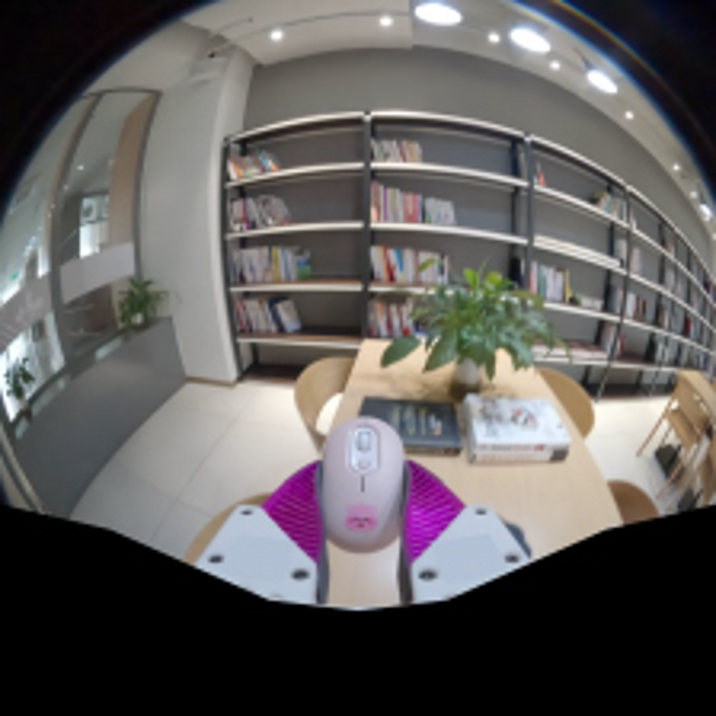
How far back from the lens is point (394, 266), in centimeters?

191.6

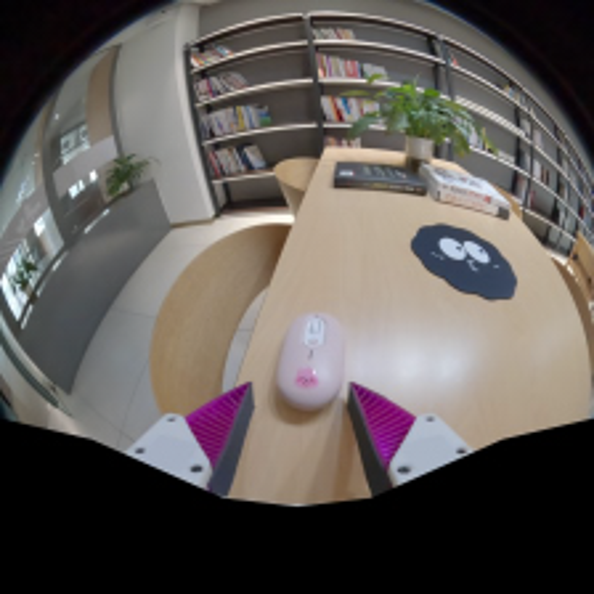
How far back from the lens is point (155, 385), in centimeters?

24.7

